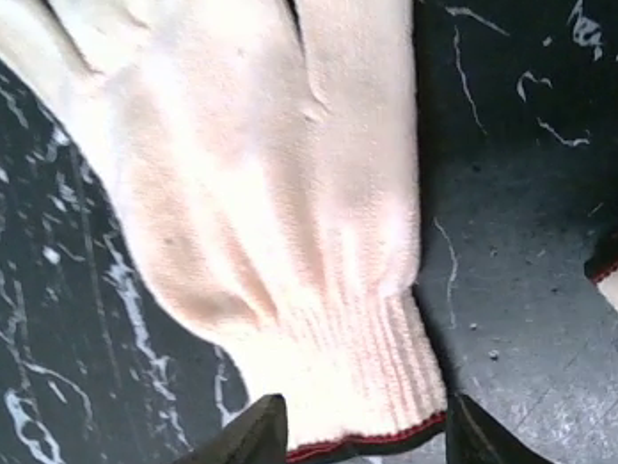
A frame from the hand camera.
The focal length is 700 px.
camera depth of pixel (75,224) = 27.3 centimetres
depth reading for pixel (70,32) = 24.5 centimetres
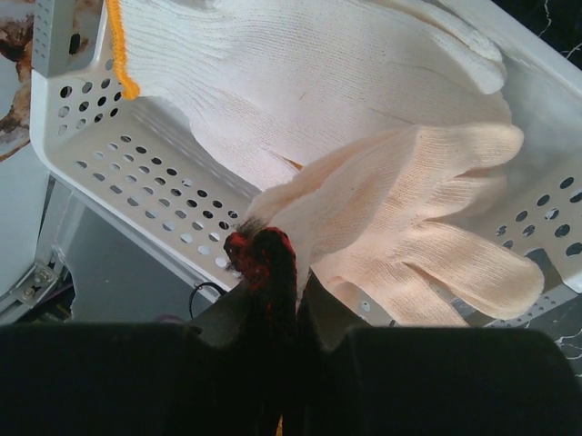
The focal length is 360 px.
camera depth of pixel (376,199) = 15.7 centimetres
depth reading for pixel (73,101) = 22.5 centimetres
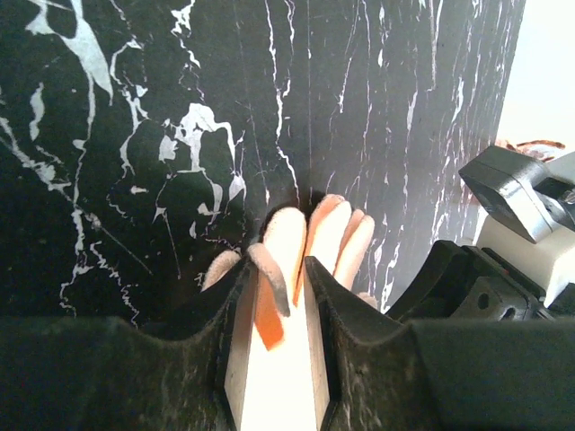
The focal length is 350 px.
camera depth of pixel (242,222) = 14.4 centimetres
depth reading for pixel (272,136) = 14.5 centimetres
